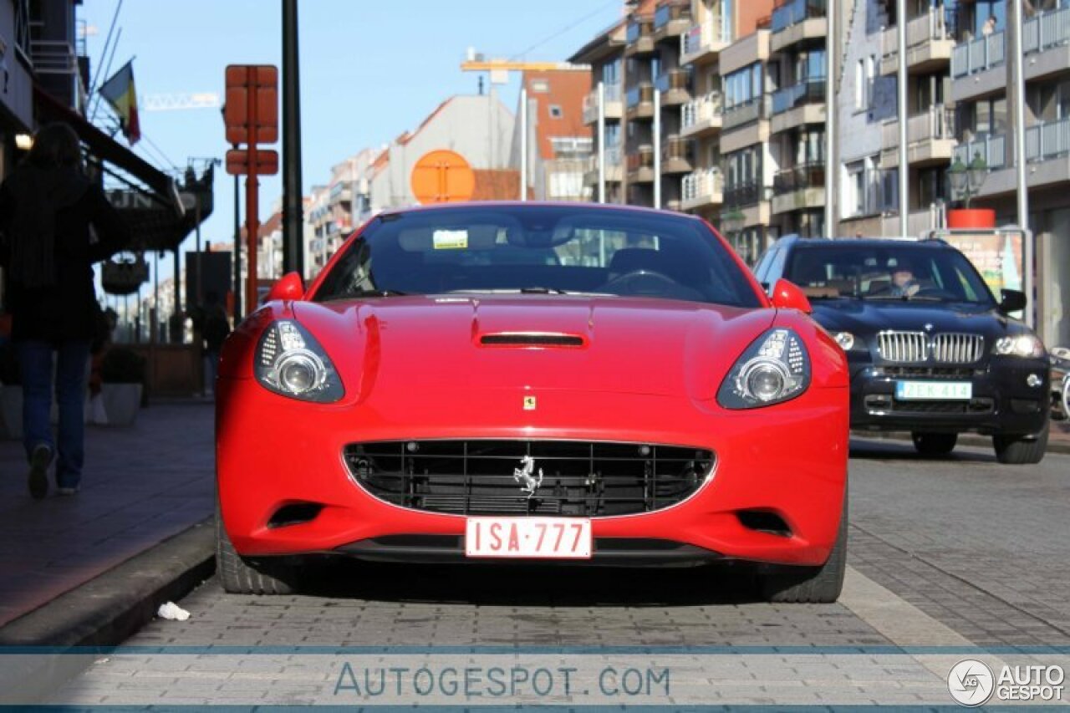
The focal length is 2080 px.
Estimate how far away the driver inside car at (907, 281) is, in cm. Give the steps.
Edge pixels: (904, 260), (904, 297)
Actual size ~ 29.8 cm
Size in the image = 297 - 260 = 37 px
Distance = focal length * actual size / size in the image = 2080 * 29.8 / 37 = 1675.2 cm
